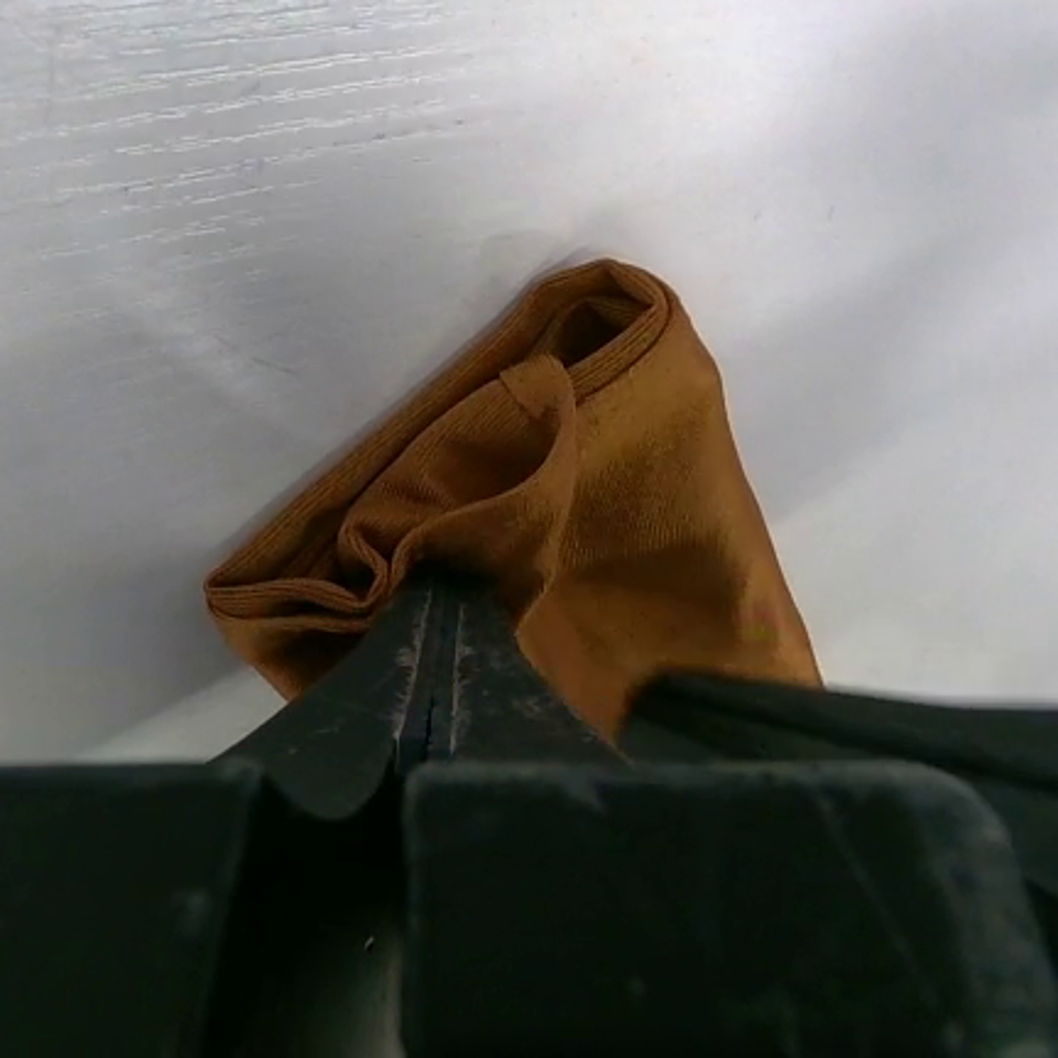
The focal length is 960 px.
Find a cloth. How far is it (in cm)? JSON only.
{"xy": [564, 468], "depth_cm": 13.4}
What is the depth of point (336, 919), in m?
0.05
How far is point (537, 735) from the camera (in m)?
0.08
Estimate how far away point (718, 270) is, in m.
0.17
